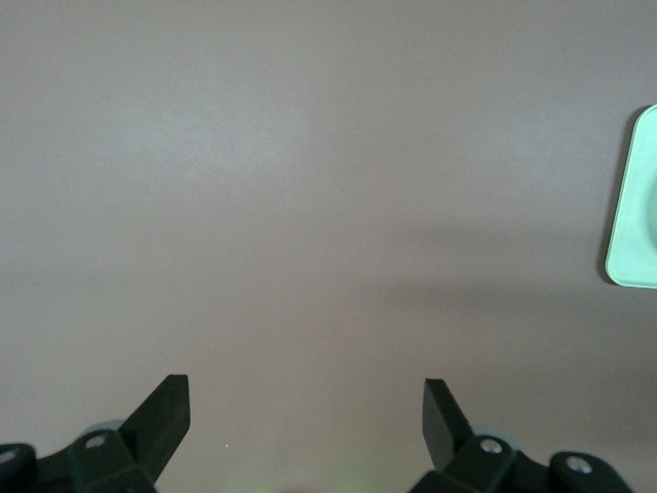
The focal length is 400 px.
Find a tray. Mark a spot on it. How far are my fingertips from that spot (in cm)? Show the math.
Where the fingertips would meet: at (306, 401), depth ≈ 16.4 cm
Tray: at (634, 205), depth ≈ 58.7 cm
Forward = object depth - fingertip depth = 58.7 - 16.4 = 42.3 cm
Right of the fingertips ≈ 46.2 cm
Down from the fingertips ≈ -12.9 cm
Straight-line distance = √(forward² + right² + down²) = √(42.3² + 46.2² + (-12.9)²) = 64.0 cm
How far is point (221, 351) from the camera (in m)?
0.644
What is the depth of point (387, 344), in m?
0.636
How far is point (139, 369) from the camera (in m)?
0.653
